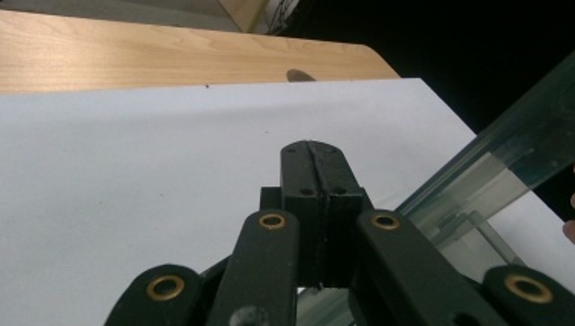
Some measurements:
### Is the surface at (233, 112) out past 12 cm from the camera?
yes

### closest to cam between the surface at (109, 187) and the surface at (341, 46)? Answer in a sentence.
Of the surface at (109, 187) and the surface at (341, 46), the shallower in depth is the surface at (109, 187).

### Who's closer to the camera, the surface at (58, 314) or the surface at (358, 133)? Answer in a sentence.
Of the surface at (58, 314) and the surface at (358, 133), the lower depth value goes to the surface at (58, 314).

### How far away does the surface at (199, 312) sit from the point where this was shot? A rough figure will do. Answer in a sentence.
The estimated depth of the surface at (199, 312) from the camera is 6 cm.

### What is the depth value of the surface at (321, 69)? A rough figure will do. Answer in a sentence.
The surface at (321, 69) sits 42 cm from the camera.

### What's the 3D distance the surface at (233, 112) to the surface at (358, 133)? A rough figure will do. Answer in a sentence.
Between the surface at (233, 112) and the surface at (358, 133), the distance is 13 cm.

